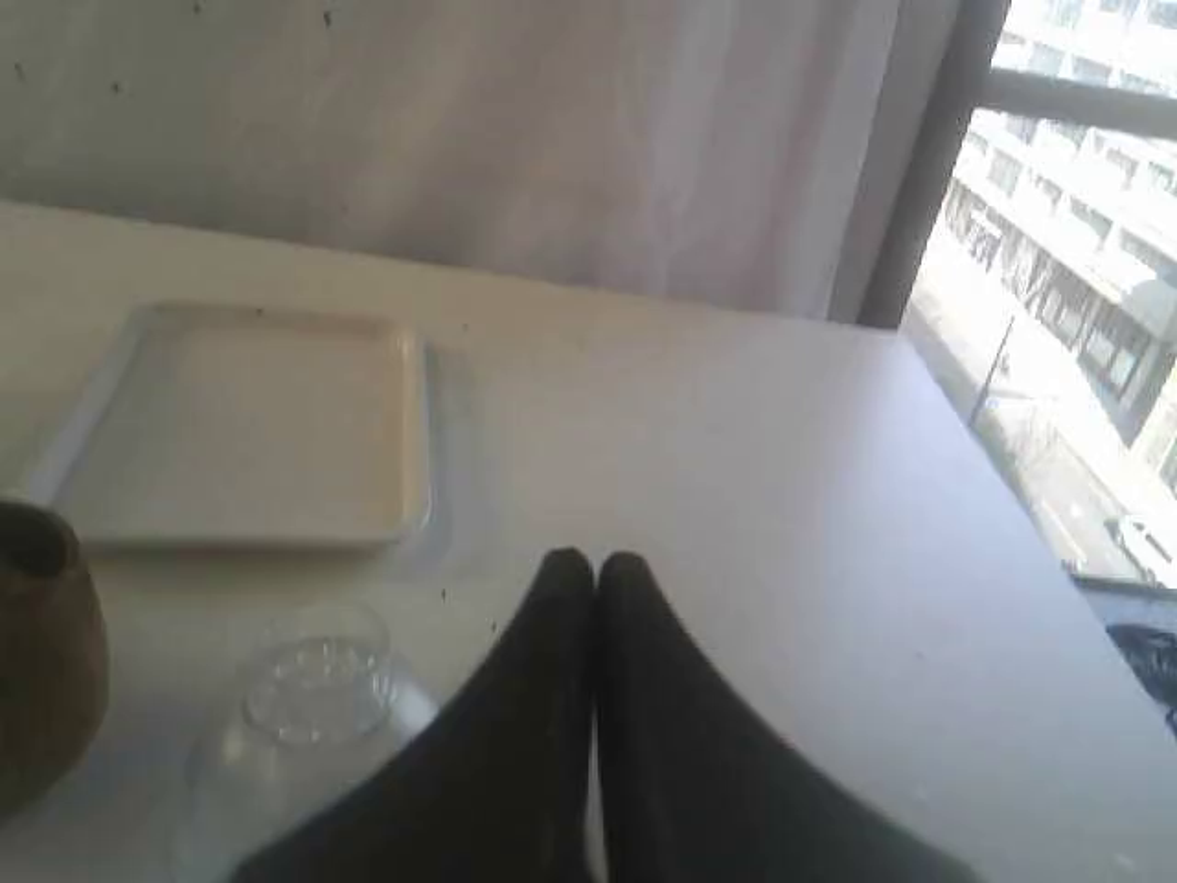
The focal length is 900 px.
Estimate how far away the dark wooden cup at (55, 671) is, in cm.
28.4
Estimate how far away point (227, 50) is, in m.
0.711
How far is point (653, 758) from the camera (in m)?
0.071
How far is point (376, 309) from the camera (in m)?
0.673
